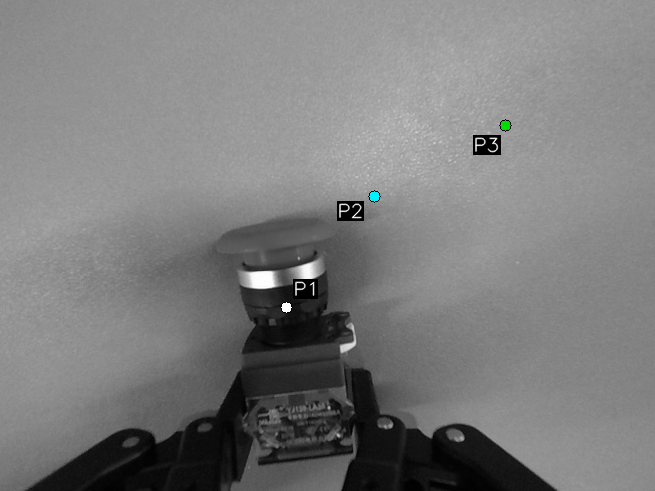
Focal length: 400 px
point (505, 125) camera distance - 14.4 cm
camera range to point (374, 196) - 14.8 cm
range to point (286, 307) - 13.2 cm
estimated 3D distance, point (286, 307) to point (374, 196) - 5.2 cm
